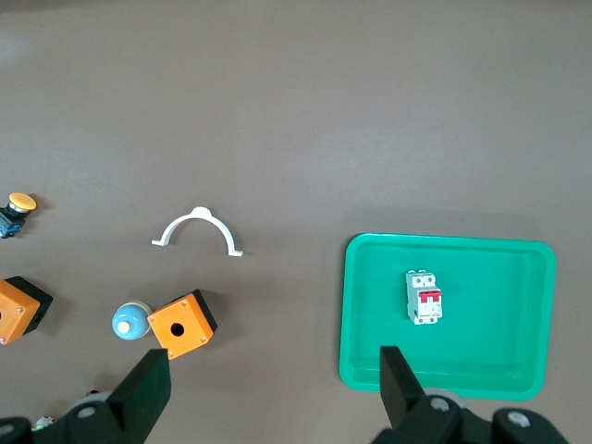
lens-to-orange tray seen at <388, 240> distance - not in this picture
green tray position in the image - <369, 371>
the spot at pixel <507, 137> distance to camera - 57.4 cm
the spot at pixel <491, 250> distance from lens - 58.6 cm
